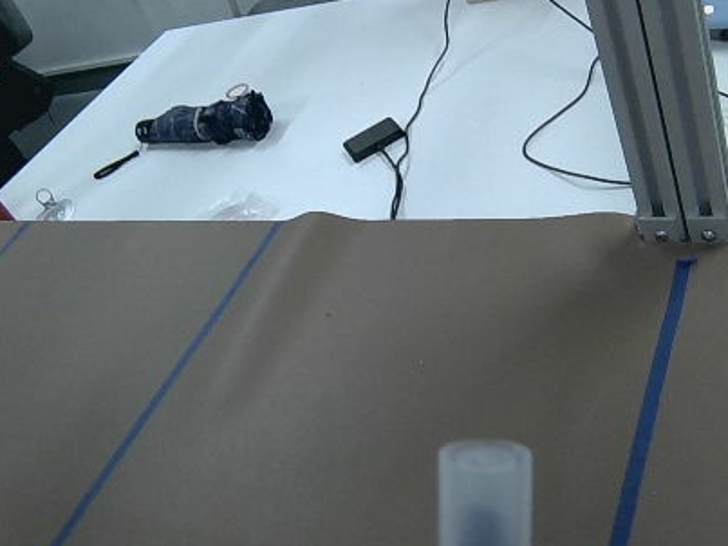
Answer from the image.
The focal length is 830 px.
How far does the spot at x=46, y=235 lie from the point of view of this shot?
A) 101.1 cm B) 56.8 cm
A
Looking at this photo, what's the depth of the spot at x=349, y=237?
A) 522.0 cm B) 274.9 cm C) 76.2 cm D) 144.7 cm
C
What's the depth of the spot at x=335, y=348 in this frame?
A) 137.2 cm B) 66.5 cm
B
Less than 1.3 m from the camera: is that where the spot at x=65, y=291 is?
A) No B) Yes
B
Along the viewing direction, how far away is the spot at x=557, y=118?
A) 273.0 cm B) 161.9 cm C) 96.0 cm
C
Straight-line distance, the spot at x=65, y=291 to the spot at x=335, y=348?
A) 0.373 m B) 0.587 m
A
